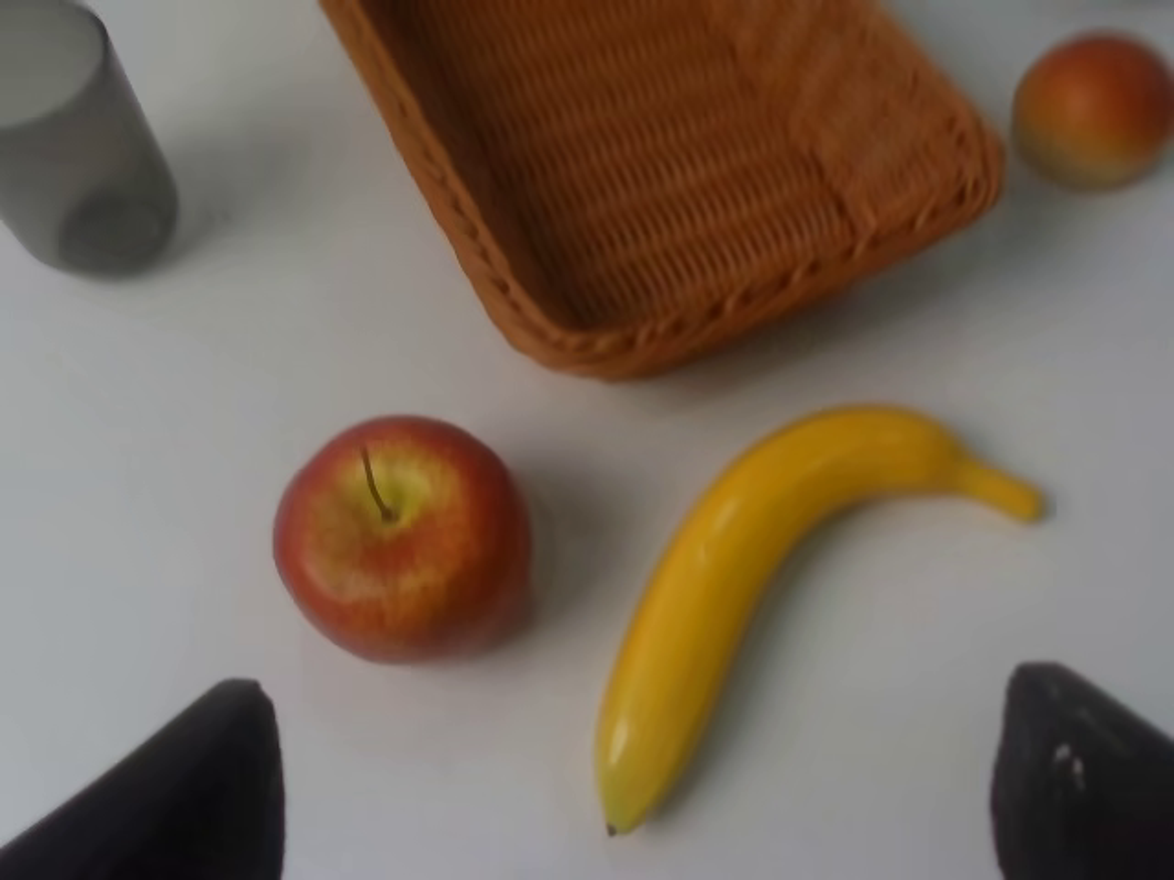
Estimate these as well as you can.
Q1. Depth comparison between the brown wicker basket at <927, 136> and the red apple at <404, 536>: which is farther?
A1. the brown wicker basket

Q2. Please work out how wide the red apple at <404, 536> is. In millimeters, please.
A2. 82 mm

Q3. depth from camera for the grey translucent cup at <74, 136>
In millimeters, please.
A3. 406 mm

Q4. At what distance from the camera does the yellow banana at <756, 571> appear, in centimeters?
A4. 38.7 cm

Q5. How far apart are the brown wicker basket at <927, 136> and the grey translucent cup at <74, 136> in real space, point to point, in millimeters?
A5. 325 mm

